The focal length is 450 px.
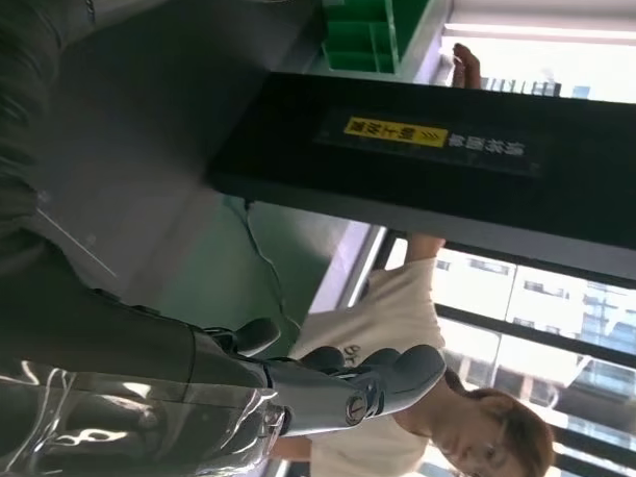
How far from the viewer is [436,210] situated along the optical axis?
1.187 ft

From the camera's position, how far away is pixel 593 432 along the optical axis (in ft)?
7.110

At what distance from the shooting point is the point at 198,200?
0.462m

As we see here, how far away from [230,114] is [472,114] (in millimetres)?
242

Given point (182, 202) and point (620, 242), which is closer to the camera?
point (620, 242)

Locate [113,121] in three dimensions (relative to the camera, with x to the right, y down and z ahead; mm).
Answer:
(-158, -91, 354)

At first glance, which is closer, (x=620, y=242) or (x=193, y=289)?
(x=620, y=242)

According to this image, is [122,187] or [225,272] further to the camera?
[225,272]

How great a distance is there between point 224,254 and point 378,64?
346mm

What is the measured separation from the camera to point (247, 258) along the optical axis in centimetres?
62.0

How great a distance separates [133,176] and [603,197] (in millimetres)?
375

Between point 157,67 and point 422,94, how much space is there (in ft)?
0.790

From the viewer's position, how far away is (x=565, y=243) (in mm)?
326

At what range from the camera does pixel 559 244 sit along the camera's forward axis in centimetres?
32.9

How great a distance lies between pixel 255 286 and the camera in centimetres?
65.5

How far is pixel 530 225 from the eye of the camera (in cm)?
33.3

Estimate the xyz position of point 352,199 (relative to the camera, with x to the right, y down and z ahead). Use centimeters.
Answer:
(3.1, -3.4, 39.4)

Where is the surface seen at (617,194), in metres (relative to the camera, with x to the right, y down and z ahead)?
(0.226, -0.033, 0.327)

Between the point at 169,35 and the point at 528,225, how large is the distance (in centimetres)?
32.9

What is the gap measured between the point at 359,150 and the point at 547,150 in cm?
16.0

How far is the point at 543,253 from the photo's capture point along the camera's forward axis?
0.343m
